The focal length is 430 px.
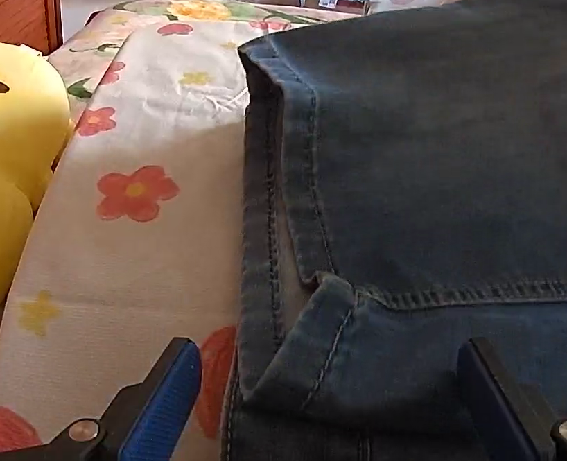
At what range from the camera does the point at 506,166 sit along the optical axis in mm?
156

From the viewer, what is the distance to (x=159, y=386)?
91mm

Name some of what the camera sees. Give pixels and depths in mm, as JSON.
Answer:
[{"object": "jeans", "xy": [478, 203], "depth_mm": 150}, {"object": "bed", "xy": [145, 258], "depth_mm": 177}]

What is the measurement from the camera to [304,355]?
0.113 m

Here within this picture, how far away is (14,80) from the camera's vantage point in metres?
0.420

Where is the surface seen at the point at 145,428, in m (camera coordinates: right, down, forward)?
(-0.029, 0.040, 0.079)

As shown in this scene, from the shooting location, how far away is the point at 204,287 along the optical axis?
0.170 meters

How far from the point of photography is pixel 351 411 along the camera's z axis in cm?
10.5

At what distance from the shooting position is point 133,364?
0.142m

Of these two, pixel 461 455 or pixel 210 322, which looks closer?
pixel 461 455

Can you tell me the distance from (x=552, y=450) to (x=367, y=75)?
17.5 cm

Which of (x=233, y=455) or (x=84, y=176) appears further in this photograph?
(x=84, y=176)

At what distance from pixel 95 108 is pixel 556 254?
269 mm

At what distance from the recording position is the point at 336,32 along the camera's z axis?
0.202 metres

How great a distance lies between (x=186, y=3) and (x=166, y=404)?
1400mm

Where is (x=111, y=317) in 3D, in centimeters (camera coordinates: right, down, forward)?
(-6.7, 3.3, 15.5)

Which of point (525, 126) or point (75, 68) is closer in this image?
point (525, 126)

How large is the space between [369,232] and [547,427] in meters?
0.099
